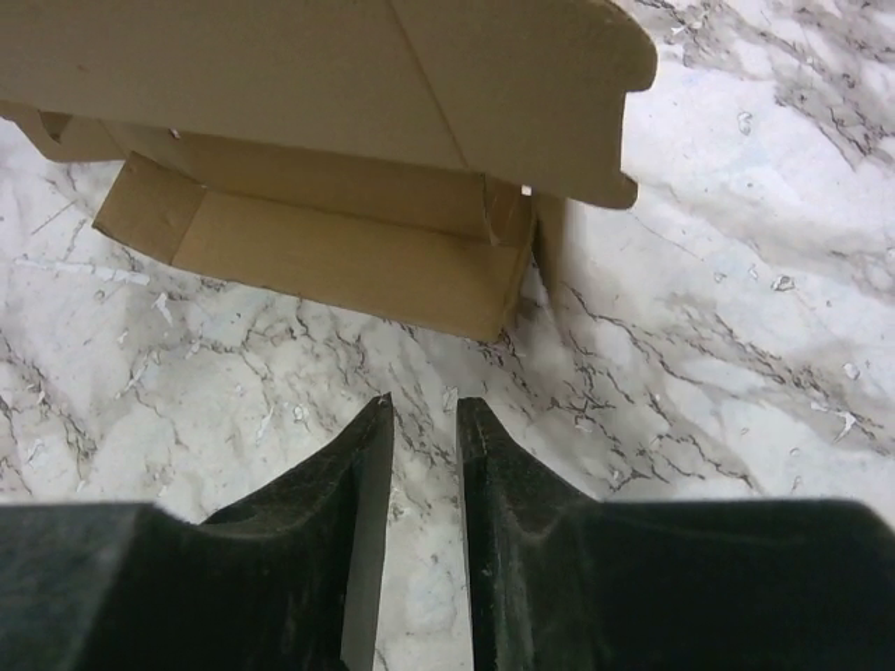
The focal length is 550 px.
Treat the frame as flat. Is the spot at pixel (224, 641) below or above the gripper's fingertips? Below
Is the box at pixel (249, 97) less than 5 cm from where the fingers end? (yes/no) No
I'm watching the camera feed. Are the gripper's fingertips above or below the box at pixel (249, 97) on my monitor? Below
